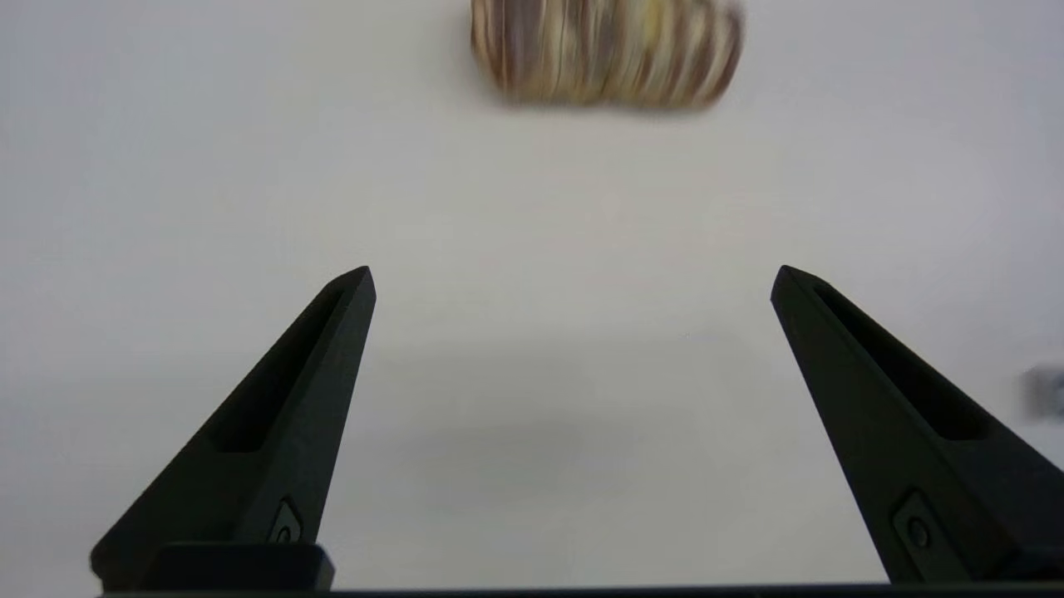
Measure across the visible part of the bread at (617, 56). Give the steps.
True span ≈ 15.0 cm
Endpoints: (473, 56), (740, 56)
Span in pixels = 740 − 473 = 267 px
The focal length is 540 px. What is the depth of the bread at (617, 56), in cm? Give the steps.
Distance = focal length × true span / span in pixels = 540 × 15.0 / 267 = 30.3 cm
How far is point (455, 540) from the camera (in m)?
0.32
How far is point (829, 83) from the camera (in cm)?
34.9
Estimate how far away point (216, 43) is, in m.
0.30
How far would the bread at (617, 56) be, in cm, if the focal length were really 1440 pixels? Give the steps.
Distance = focal length × true span / span in pixels = 1440 × 15.0 / 267 = 80.9 cm
